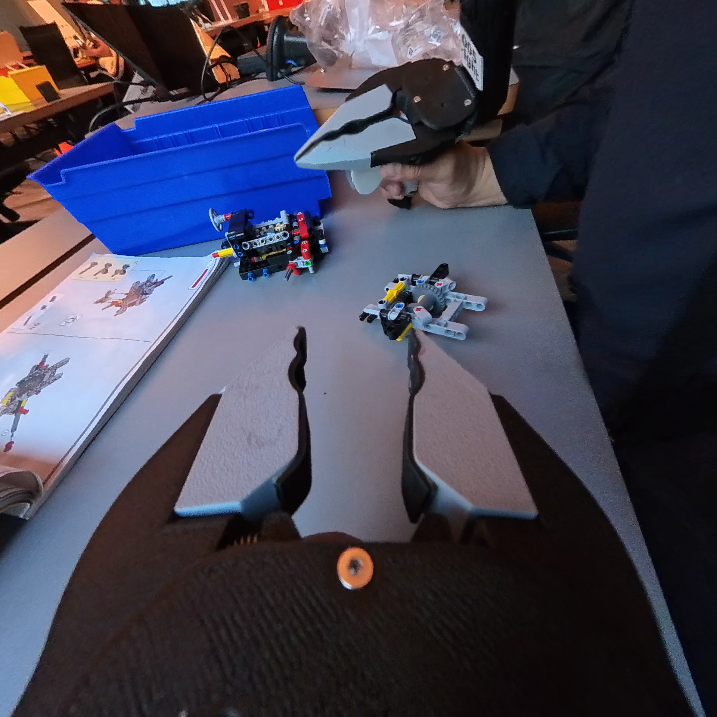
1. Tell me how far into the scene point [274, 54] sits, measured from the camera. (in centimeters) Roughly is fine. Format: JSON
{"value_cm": 63}
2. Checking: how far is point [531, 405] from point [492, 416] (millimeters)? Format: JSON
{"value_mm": 126}
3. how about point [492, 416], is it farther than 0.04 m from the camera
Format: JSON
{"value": true}
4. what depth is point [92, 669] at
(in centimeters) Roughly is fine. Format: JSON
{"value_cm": 4}
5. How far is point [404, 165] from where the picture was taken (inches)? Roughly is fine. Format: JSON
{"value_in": 11}
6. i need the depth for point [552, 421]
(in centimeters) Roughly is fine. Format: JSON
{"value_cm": 18}
